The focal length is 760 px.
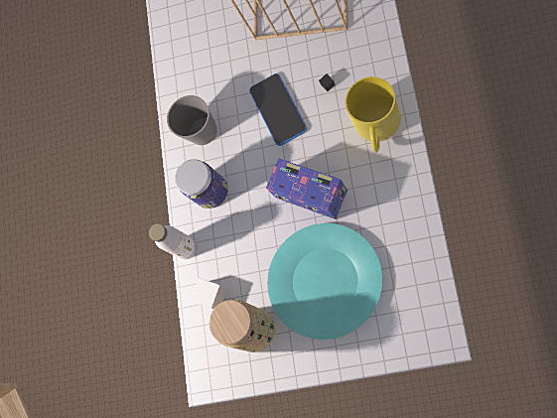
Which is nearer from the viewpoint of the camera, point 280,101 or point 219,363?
point 219,363

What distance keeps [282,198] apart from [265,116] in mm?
180

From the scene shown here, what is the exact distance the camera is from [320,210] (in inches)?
54.41

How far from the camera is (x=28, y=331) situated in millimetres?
2478

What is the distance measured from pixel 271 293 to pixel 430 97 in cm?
115.9

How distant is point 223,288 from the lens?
1408 mm

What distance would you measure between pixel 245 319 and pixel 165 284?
3.876ft

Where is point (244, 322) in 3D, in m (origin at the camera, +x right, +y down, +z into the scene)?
(-0.056, 0.187, 1.253)

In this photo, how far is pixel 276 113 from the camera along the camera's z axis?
1.483 metres

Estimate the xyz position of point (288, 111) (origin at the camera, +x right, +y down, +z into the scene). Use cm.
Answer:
(1.9, -19.0, 147.7)

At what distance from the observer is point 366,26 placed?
1488 millimetres

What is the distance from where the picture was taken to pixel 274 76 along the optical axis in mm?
1504

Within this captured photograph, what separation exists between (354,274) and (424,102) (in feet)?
3.601

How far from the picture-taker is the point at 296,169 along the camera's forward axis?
137.2 centimetres

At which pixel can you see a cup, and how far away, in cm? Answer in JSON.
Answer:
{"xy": [192, 120], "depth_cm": 152.4}

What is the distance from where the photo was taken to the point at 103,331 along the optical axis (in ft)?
7.904

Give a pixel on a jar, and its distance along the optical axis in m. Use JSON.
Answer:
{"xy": [241, 326], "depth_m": 1.252}

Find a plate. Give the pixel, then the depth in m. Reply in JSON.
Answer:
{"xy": [325, 281], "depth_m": 1.379}
